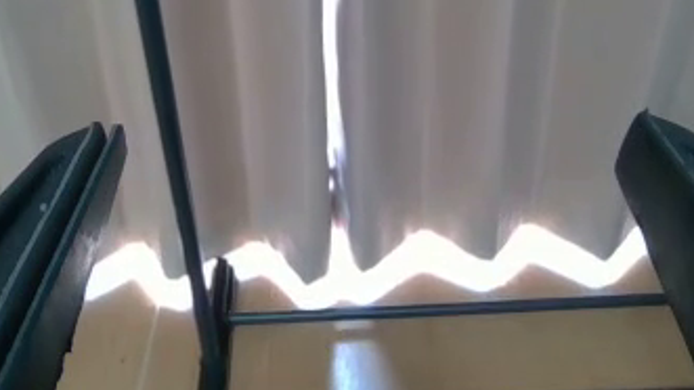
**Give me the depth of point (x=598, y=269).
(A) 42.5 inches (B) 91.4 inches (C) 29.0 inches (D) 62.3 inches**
(A)

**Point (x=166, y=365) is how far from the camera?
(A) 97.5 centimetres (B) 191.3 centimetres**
(A)

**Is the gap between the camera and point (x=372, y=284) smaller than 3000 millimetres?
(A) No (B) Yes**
(B)

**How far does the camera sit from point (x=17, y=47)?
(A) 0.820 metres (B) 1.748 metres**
(A)

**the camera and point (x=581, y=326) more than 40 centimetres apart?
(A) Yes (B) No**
(A)

